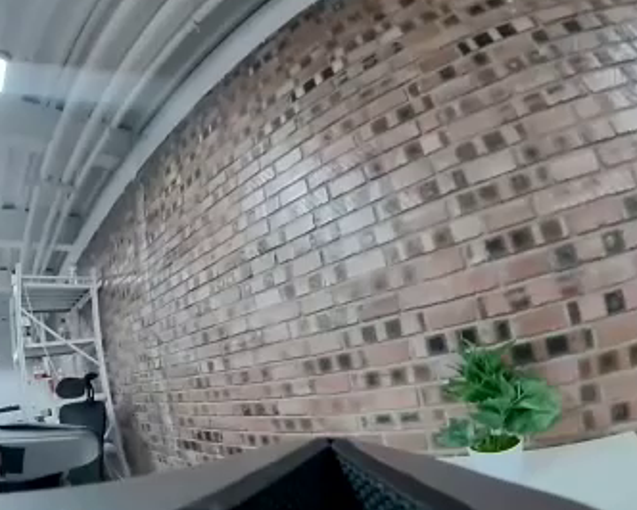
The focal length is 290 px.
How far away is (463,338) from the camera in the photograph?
589 mm

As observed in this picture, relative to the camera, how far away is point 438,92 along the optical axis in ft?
2.272

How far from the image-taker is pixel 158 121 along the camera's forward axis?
63.67 inches

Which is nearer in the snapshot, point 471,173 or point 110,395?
point 471,173

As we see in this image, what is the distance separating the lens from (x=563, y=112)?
51.4 cm

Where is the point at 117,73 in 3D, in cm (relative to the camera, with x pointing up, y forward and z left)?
(91.2, 117.7, 96.9)

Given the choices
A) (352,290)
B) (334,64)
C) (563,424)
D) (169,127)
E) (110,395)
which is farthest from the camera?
(110,395)

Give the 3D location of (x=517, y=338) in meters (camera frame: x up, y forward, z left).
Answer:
(-0.168, 0.522, -0.427)

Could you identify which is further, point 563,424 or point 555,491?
point 563,424

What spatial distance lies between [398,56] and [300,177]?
18.51 inches

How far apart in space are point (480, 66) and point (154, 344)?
175.1 centimetres

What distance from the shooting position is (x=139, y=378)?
1474 millimetres

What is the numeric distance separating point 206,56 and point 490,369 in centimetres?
185.4

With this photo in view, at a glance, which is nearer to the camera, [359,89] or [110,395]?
[359,89]

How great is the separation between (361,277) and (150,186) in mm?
1415

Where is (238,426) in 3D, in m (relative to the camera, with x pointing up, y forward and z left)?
(-0.640, 0.954, 0.311)

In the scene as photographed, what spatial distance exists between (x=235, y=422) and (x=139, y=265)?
3.578ft

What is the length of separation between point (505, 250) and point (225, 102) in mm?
1243

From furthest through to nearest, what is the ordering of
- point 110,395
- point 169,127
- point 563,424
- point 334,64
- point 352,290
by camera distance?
point 110,395
point 169,127
point 334,64
point 352,290
point 563,424

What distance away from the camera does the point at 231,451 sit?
968 mm

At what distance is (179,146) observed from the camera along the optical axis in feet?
4.622

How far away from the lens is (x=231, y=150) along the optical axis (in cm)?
114.0

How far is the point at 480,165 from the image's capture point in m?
0.615
